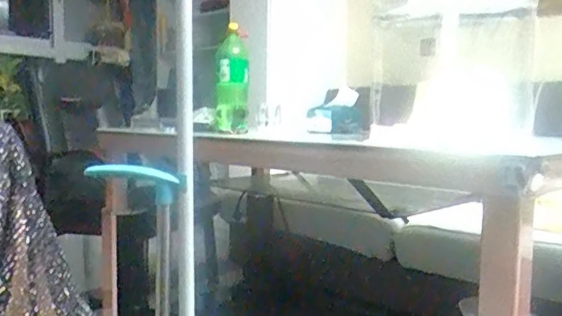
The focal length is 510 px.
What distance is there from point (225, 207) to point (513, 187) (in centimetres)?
166.2

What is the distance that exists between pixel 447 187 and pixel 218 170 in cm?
144.2

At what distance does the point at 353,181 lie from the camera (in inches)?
38.04

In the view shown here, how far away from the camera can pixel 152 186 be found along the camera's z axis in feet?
2.10

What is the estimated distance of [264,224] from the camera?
2213mm

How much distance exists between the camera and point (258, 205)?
2.13 meters

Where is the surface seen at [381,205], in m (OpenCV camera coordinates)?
(0.209, 0.099, 1.066)

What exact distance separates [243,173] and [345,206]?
44.5 cm

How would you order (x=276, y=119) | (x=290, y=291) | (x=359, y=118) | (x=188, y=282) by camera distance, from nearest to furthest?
1. (x=188, y=282)
2. (x=359, y=118)
3. (x=276, y=119)
4. (x=290, y=291)

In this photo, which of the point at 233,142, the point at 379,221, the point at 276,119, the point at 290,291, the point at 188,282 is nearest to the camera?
the point at 188,282

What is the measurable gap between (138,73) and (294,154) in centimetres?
44.2

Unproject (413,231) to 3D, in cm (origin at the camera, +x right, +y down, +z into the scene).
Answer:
(47.9, 26.8, 186.4)

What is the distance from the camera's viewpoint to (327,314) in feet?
7.37

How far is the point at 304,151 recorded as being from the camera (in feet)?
3.35

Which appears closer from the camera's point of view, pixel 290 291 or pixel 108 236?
pixel 108 236

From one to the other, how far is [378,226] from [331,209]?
7.46 inches

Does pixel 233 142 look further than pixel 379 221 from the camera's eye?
No

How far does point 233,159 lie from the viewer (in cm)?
119.1

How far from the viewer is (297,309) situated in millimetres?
2311

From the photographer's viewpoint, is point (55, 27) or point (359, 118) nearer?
point (55, 27)

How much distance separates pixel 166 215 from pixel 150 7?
0.26m

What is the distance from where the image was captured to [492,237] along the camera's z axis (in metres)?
0.96

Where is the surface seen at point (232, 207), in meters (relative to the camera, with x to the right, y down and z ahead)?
(-0.213, 0.216, 2.259)
